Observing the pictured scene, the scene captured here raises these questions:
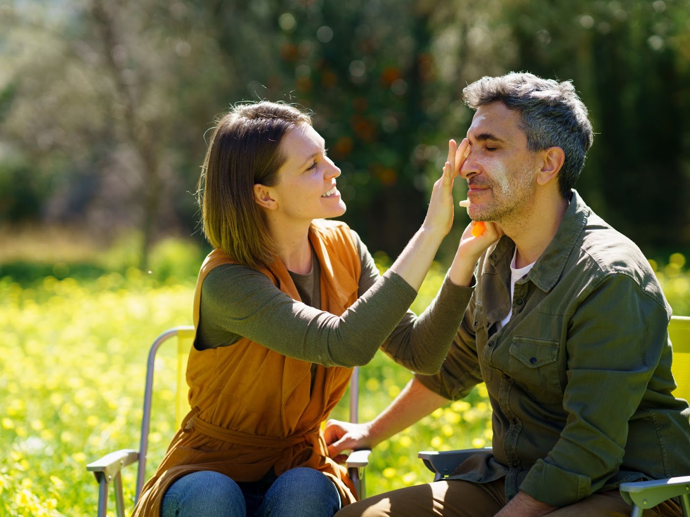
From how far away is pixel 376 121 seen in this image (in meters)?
12.5

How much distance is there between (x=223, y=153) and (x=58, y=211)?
20182 millimetres

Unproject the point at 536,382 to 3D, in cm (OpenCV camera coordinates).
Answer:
(60, 39, 242)

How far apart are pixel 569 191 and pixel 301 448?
4.27 ft

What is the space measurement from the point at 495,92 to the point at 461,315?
2.53ft

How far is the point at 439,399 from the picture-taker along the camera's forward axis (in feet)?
9.90

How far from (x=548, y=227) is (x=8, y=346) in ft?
18.6

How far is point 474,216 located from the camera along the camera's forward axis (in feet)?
8.54

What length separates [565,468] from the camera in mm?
2171

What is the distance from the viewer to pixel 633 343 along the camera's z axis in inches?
85.6

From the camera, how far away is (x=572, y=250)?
2442mm

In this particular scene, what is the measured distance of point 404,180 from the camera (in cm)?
1287

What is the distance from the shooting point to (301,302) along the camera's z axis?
2.63 meters

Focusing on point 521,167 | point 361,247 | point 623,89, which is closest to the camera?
point 521,167

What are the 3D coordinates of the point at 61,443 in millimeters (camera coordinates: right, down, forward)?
(-1625, 1062, 4453)

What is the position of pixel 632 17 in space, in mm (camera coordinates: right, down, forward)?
(3960, -3328, 10687)

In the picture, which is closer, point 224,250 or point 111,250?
point 224,250

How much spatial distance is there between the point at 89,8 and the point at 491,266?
41.5ft

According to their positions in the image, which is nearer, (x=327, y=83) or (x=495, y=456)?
(x=495, y=456)

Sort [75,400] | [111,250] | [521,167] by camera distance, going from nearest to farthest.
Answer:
[521,167] → [75,400] → [111,250]

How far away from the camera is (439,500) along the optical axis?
2544 millimetres

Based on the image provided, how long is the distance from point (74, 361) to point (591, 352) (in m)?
5.08
